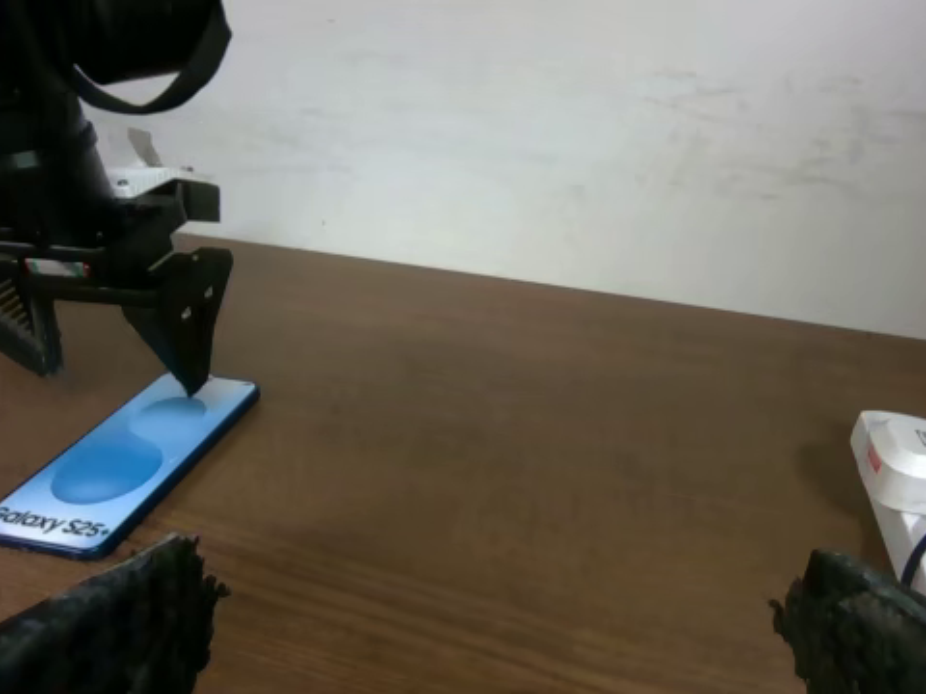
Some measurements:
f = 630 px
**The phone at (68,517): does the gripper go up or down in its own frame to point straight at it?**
down

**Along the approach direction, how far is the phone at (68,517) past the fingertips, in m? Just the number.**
0.179

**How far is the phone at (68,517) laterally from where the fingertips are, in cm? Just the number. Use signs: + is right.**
-22.5

